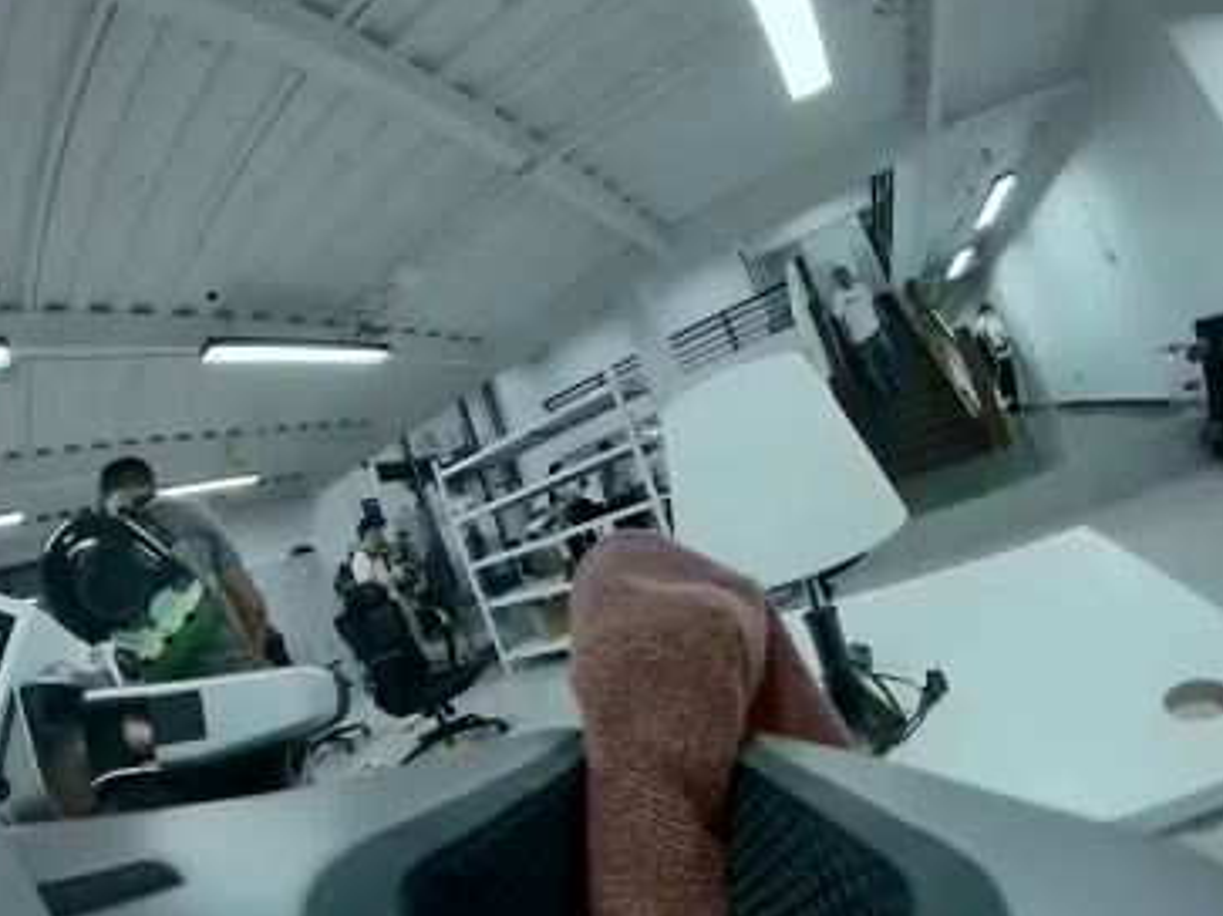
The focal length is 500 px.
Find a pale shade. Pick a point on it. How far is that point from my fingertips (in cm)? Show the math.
Where the fingertips would meet: at (628, 723), depth ≈ 10.7 cm
Pale shade: at (779, 489), depth ≈ 38.8 cm
Forward = object depth − fingertip depth = 38.8 − 10.7 = 28.1 cm
Right of the fingertips ≈ 10.1 cm
Down from the fingertips ≈ -4.9 cm
Total distance = √(forward² + right² + down²) = √(28.1² + 10.1² + (-4.9)²) = 30.3 cm
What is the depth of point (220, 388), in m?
3.119
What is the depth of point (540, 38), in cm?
165.0
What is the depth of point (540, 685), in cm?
369.5
